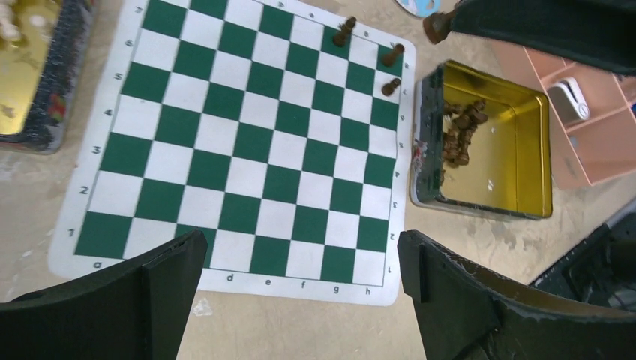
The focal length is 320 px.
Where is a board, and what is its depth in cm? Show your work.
Pixel: (246, 146)
Opposite edges: (87, 130), (408, 160)
Size in pixels = √((408 − 87)² + (160 − 130)²) = 322 px
Real size ≈ 33.4 cm
Distance = focal length × real size ÷ size in pixels = 320 × 33.4 ÷ 322 = 33.2 cm
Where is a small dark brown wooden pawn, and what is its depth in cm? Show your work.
Pixel: (389, 58)
Opposite edges: (384, 64), (402, 45)
Size in pixels = √((402 − 384)² + (64 − 45)²) = 26 px
Real size ≈ 3.1 cm
Distance = focal length × real size ÷ size in pixels = 320 × 3.1 ÷ 26 = 38.2 cm
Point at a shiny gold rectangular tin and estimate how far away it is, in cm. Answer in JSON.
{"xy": [497, 187], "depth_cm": 43.4}
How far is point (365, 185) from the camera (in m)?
0.370
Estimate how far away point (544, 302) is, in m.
0.069
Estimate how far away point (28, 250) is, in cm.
26.1
